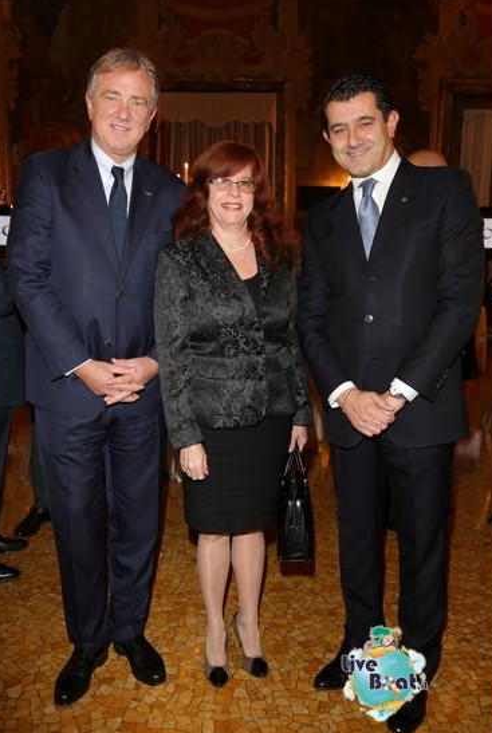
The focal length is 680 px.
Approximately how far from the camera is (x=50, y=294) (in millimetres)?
2370

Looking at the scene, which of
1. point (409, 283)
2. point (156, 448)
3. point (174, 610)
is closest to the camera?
point (409, 283)

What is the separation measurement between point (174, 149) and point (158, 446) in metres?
12.4

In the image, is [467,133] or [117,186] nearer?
[117,186]

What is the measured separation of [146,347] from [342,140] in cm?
102

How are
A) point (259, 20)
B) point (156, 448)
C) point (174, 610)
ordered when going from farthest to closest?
1. point (259, 20)
2. point (174, 610)
3. point (156, 448)

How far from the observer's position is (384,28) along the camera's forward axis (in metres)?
12.3

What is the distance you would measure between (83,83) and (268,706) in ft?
39.5

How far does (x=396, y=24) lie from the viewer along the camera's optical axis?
1225 cm

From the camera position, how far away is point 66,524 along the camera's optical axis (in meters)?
2.56

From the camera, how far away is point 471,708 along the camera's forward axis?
2519 mm

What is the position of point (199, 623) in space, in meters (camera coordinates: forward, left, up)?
(3.11, 0.22, -1.19)

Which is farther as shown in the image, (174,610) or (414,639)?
(174,610)

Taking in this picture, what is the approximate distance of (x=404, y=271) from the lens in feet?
7.36

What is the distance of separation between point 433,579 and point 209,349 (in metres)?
1.15

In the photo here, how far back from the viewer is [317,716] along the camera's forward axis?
2453 millimetres

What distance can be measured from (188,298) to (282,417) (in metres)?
0.57

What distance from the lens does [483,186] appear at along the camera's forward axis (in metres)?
13.9

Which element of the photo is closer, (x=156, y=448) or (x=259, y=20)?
(x=156, y=448)

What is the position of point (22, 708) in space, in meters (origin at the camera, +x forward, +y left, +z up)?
(2.50, 0.84, -1.28)

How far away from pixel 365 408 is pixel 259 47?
11.7m

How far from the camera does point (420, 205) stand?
2255 millimetres

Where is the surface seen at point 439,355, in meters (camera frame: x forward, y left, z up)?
(2.20, -0.63, 0.03)
